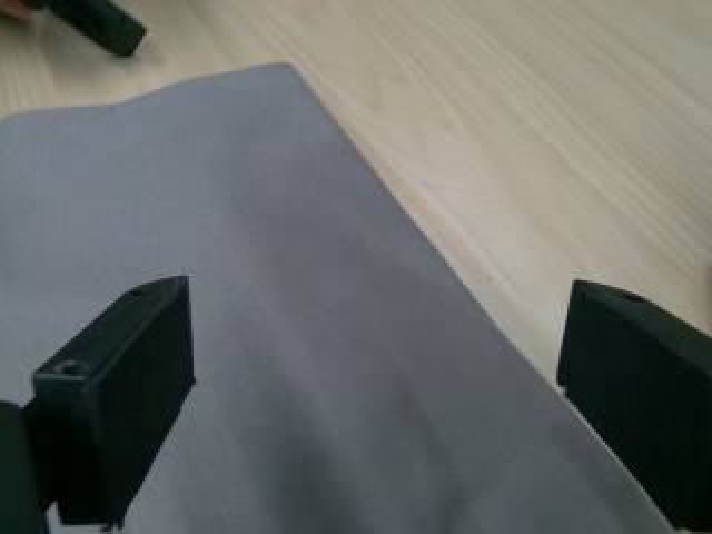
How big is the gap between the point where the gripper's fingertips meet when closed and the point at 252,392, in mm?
47

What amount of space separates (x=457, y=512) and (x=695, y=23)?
0.28 m

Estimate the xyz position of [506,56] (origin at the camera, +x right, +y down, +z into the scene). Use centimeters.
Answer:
(7.7, -10.8, 25.2)

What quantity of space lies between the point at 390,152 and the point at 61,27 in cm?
20.5

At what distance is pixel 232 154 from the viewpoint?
18.5cm

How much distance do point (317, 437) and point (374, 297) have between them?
5.0 cm

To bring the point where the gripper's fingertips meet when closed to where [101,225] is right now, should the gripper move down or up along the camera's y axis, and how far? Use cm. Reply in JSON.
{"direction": "up", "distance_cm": 2.1}

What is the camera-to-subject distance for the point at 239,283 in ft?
0.49

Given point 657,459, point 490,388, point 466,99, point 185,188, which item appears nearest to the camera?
point 657,459

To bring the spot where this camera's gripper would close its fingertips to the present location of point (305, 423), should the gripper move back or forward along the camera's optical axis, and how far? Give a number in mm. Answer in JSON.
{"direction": "forward", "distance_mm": 19}

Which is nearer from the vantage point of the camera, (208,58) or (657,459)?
(657,459)

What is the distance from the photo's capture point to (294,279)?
155 mm

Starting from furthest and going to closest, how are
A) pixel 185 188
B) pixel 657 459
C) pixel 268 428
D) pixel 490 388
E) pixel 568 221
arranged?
1. pixel 568 221
2. pixel 185 188
3. pixel 490 388
4. pixel 268 428
5. pixel 657 459

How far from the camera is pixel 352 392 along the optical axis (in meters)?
0.14

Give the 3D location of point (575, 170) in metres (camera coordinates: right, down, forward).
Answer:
(0.095, -0.042, 0.216)

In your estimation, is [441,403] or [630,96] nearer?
[441,403]

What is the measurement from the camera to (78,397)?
0.06 m

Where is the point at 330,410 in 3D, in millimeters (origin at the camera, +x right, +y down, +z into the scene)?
(-7, 40, 134)

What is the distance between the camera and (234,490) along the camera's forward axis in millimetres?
123

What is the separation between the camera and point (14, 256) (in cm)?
17.1

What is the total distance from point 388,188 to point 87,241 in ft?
0.40

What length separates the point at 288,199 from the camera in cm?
17.6

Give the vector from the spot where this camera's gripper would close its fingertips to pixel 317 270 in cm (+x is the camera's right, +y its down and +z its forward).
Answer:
(-1.5, -0.5, 4.6)

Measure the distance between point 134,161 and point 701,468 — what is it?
0.19 metres

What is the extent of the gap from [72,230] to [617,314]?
0.567 feet

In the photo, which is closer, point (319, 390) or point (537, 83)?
point (319, 390)

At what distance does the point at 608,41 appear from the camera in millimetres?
257
